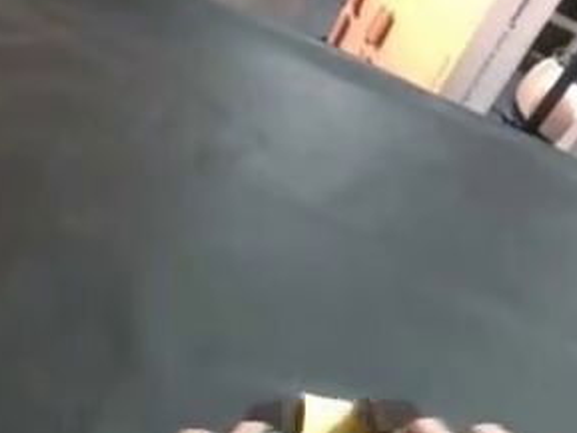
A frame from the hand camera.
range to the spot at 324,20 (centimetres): 296.7
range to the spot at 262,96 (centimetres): 40.7
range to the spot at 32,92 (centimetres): 31.7
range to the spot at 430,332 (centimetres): 30.9
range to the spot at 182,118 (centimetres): 35.5
